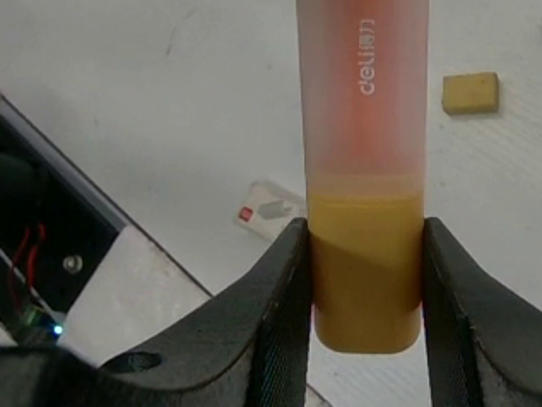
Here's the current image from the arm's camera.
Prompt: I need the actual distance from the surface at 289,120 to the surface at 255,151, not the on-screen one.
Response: approx. 32 mm

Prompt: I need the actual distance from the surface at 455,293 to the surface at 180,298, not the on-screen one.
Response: approx. 385 mm

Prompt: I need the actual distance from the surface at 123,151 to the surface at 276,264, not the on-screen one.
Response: approx. 433 mm

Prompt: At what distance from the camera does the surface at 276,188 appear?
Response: approx. 445 mm

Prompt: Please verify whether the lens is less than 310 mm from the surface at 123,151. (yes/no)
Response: no

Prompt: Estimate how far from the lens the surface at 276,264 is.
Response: approx. 115 mm

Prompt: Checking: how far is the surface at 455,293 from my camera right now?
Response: approx. 96 mm

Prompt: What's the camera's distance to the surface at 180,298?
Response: approx. 468 mm

